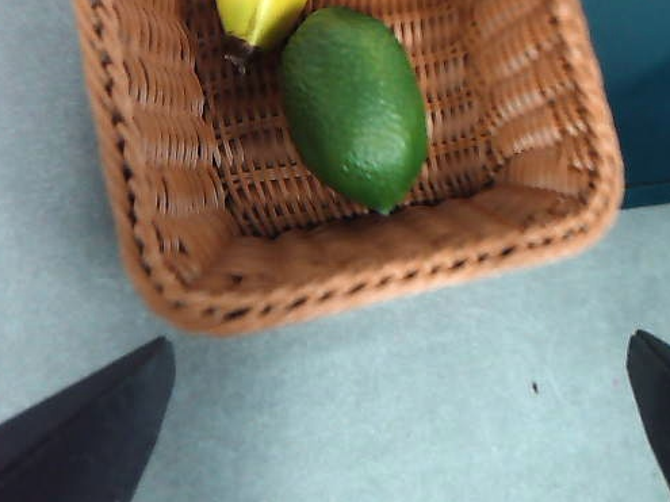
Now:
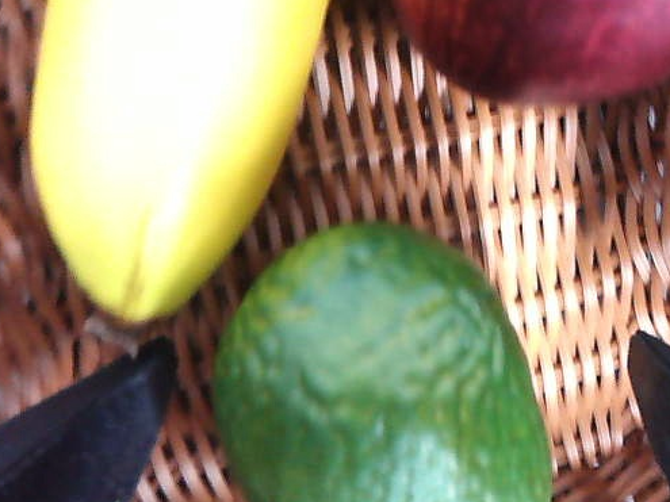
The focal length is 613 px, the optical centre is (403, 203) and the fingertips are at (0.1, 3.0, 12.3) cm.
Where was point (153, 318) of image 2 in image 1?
[257, 45]
